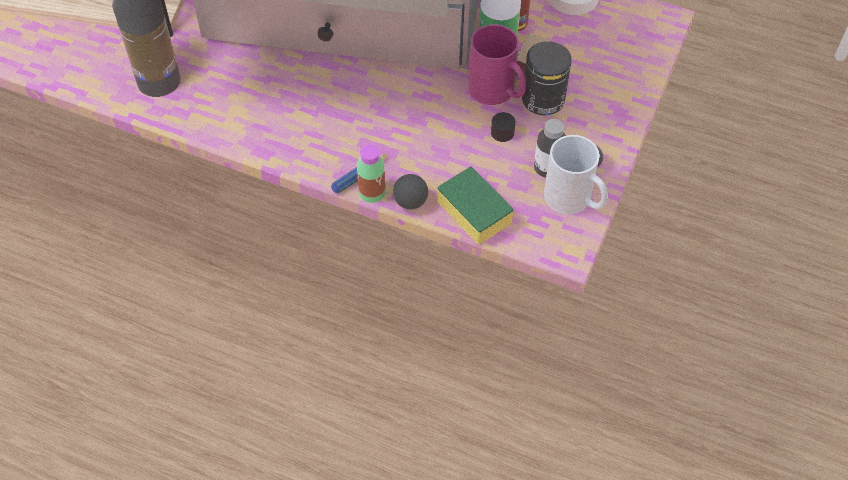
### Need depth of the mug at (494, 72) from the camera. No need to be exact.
Approximately 1.8 meters.

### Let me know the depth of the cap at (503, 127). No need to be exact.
That's 1.8 meters.

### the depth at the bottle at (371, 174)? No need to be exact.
I'd say 1.7 meters.

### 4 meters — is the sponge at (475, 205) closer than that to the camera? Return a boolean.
True

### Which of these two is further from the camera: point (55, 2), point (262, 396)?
I think point (262, 396).

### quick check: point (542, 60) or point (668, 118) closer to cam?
Point (542, 60) is the nearer one.

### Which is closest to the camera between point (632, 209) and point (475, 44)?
It looks like point (475, 44) is nearer.

